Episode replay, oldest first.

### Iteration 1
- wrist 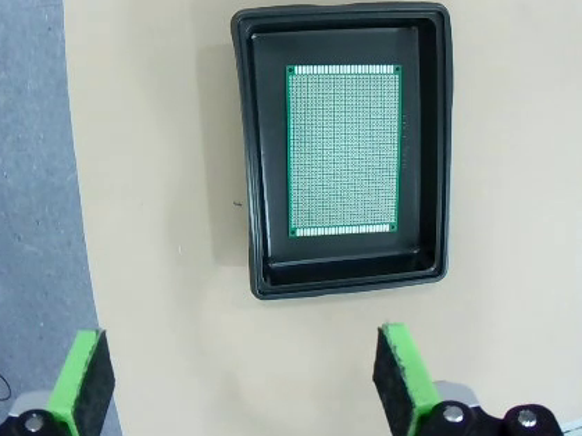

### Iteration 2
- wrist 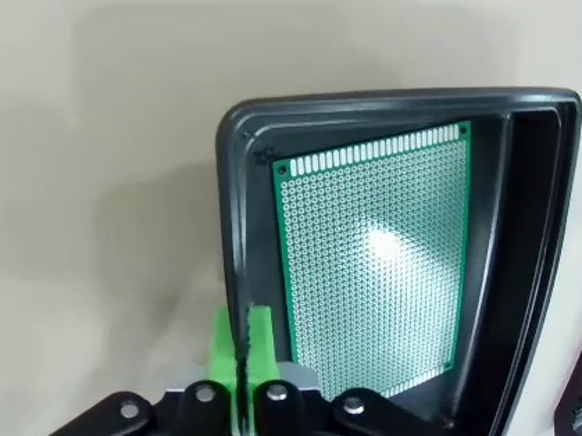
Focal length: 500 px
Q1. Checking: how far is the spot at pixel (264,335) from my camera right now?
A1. 13.4 centimeters

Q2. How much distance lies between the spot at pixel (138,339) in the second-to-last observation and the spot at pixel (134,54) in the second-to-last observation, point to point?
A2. 21.7 centimeters

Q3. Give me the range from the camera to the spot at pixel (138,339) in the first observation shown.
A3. 37.5 centimeters

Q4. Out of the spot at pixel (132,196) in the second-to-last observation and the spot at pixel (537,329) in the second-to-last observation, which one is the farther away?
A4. the spot at pixel (537,329) in the second-to-last observation

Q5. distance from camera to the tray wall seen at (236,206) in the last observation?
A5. 11.3 centimeters

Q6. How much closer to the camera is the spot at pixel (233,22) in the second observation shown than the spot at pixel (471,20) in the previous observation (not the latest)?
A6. 17.1 centimeters

